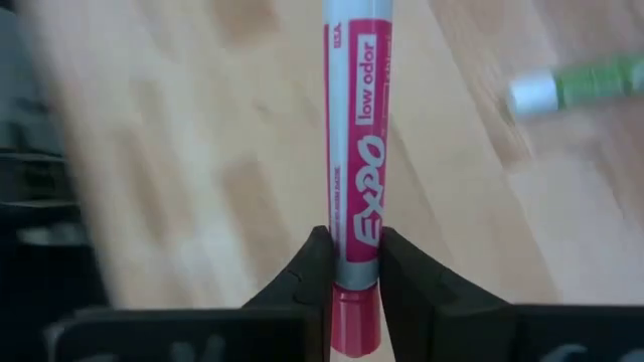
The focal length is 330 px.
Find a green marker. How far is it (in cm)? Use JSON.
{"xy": [548, 91], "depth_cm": 14.8}
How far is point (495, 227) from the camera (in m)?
0.17
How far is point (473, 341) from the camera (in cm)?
4.6
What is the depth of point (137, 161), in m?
0.25
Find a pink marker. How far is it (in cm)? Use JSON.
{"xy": [358, 18], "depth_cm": 7.6}
